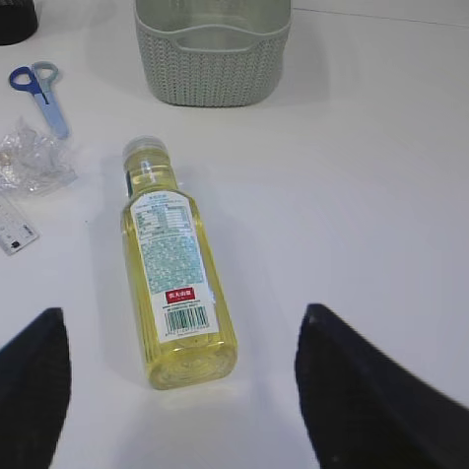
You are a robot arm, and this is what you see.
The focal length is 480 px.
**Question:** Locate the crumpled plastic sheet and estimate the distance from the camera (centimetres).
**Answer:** (28, 159), 45 cm

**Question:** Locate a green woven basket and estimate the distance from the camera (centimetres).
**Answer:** (214, 50), 44 cm

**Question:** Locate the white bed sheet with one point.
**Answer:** I can't see the white bed sheet here.

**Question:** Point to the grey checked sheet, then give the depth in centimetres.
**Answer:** This image doesn't seem to have a grey checked sheet in it.

